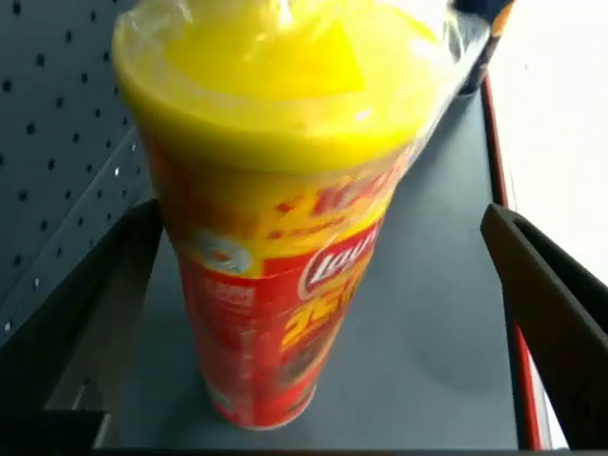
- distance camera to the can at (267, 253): 9.6 cm
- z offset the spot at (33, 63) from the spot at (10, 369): 13.6 cm
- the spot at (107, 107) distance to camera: 26.9 cm
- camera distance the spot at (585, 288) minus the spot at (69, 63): -13.5 cm
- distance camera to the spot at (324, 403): 23.6 cm
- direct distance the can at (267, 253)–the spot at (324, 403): 17.0 cm
